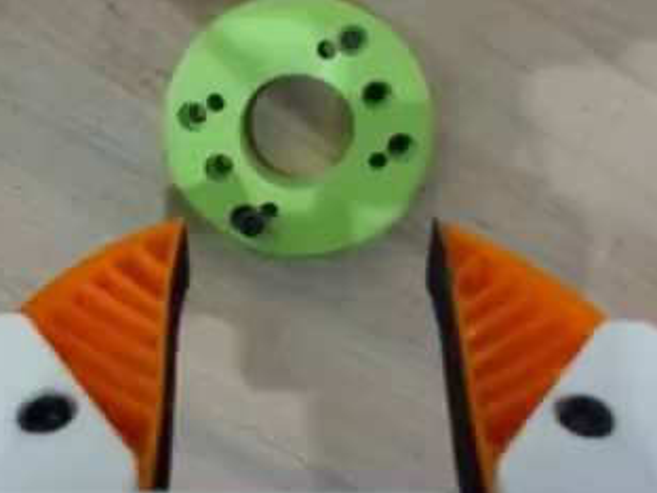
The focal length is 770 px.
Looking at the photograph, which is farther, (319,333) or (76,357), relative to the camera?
(319,333)

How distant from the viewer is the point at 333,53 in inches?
9.95

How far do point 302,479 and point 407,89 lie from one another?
0.165 m

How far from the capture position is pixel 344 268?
0.292 meters

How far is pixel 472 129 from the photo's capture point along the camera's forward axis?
278 millimetres

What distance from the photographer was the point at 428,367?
305 mm

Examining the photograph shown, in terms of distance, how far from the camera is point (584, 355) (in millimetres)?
133

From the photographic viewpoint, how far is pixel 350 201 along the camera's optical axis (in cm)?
26.7

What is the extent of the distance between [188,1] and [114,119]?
50mm

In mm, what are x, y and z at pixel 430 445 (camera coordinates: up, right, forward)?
(-79, 40, 315)

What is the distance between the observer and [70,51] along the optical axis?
0.267 meters

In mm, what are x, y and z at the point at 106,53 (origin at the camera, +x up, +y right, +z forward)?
(69, -79, 268)

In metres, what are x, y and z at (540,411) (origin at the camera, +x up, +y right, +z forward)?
(-0.025, 0.032, 0.122)

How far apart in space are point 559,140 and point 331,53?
9.0cm

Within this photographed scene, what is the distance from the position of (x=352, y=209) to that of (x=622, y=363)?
5.75 inches

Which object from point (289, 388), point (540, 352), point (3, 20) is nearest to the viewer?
point (540, 352)

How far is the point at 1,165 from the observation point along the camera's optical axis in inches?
11.03

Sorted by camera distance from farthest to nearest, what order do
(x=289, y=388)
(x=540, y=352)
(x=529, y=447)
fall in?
(x=289, y=388) > (x=540, y=352) > (x=529, y=447)

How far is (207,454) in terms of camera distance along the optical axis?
31.6 centimetres

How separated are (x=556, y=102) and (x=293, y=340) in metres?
0.132

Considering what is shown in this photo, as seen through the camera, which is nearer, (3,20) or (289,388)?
(3,20)
